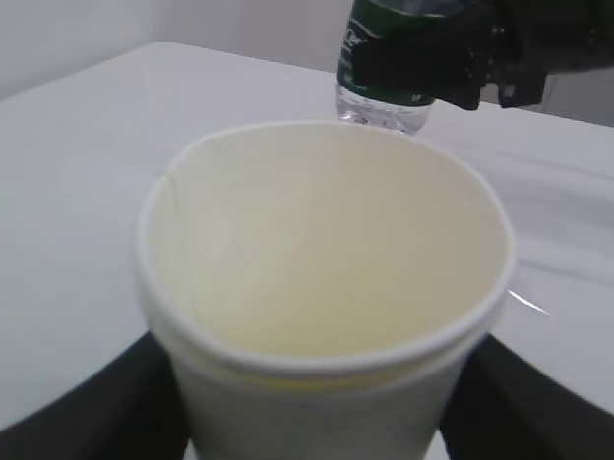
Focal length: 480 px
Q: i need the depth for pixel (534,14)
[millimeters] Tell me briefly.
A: It's 243 mm away.
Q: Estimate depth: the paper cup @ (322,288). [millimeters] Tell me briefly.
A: Depth: 141 mm.
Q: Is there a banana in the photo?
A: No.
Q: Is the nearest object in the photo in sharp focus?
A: No, it's rather blurry.
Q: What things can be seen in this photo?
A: A white cup-like object up close, a green and clear object, dark gripper-like parts and a pale, plain surface.
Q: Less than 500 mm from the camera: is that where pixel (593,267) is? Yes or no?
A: yes
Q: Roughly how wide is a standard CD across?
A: A standard CD is about 12 centimetres across.
